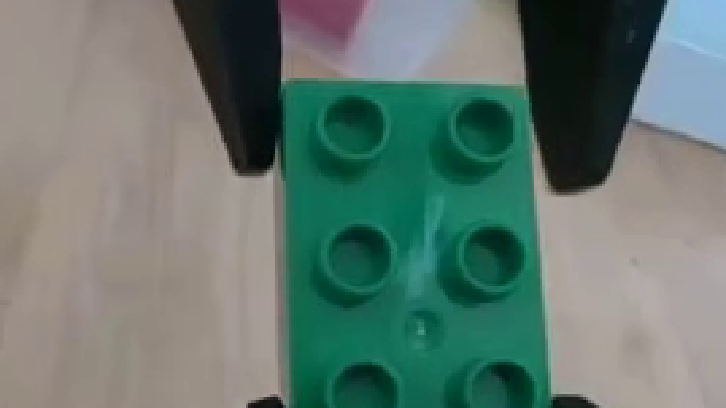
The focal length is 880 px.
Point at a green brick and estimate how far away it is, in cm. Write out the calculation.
Pixel: (411, 241)
Edges: (284, 348), (543, 335)
Span in pixels = √((543 - 284)² + (348 - 335)²) = 259 px
Real span ≈ 2.9 cm
Distance from the camera = focal length × real span / span in pixels = 880 × 2.9 / 259 = 9.9 cm
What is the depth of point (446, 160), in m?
0.098
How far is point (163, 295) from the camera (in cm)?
28.3
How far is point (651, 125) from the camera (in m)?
0.502
